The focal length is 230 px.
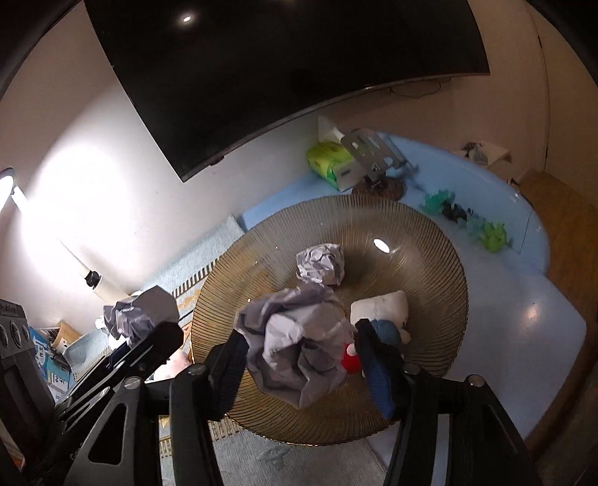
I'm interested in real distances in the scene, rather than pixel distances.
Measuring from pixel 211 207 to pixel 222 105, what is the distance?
0.225m

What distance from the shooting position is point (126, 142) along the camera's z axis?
0.924 ft

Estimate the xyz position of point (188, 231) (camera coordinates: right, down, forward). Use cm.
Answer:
(-23.9, -7.2, 44.4)

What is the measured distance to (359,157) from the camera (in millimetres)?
301

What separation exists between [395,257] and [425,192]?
167 mm

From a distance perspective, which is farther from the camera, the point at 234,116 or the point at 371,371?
the point at 234,116

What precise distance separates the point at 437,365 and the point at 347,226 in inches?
7.44

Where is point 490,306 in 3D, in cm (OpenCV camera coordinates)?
(19.7, 4.3, 17.9)

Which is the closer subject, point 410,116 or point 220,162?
point 220,162

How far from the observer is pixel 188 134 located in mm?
258

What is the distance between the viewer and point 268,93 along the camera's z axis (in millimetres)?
266

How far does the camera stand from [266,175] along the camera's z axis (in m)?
0.447

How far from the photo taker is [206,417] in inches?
2.23

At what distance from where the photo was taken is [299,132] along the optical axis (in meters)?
0.417

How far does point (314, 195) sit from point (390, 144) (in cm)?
16.9

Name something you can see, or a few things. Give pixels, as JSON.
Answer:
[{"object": "ribbed glass plate", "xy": [430, 262]}]

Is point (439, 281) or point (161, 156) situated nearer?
point (439, 281)

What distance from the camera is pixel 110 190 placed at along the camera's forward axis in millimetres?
315
